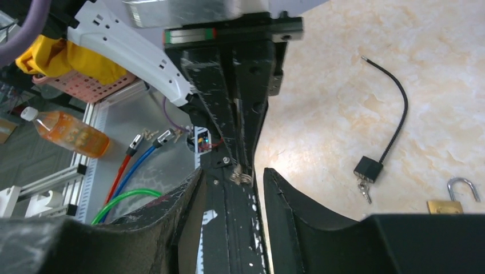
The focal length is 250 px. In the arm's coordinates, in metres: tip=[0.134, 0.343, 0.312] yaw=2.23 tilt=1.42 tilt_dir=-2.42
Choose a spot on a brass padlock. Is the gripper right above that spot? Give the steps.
Brass padlock: at (438, 206)
Where the gripper would land: (314, 242)
Offset right in the image ≈ 0.172 m
Offset up in the image ≈ 0.031 m
Image right, in the arm's axes = (cos(yaw), sin(yaw)) = (cos(2.23), sin(2.23)) = (-0.612, 0.790)
Image up, in the arm's axes = (-sin(yaw), cos(yaw)) = (-0.790, -0.612)
Move = offset right × image right + offset up × image up = 0.172 × (-0.612, 0.790) + 0.031 × (-0.790, -0.612) = (-0.130, 0.117) m
Goal = tip + move = (0.134, 0.343) + (-0.130, 0.117) = (0.004, 0.460) m
Length of the move = √((-0.130)² + 0.117²) = 0.175 m
Lined up (within 0.02 m)? 0.175 ≥ 0.02, so no
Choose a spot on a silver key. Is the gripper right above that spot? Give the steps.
Silver key: at (362, 185)
Where the gripper would land: (314, 242)
Offset right in the image ≈ 0.088 m
Offset up in the image ≈ 0.077 m
Image right, in the arm's axes = (cos(yaw), sin(yaw)) = (cos(2.23), sin(2.23)) = (-0.612, 0.790)
Image up, in the arm's axes = (-sin(yaw), cos(yaw)) = (-0.790, -0.612)
Move = offset right × image right + offset up × image up = 0.088 × (-0.612, 0.790) + 0.077 × (-0.790, -0.612) = (-0.115, 0.022) m
Goal = tip + move = (0.134, 0.343) + (-0.115, 0.022) = (0.019, 0.365) m
Length of the move = √((-0.115)² + 0.022²) = 0.117 m
Lined up (within 0.02 m)? 0.117 ≥ 0.02, so no
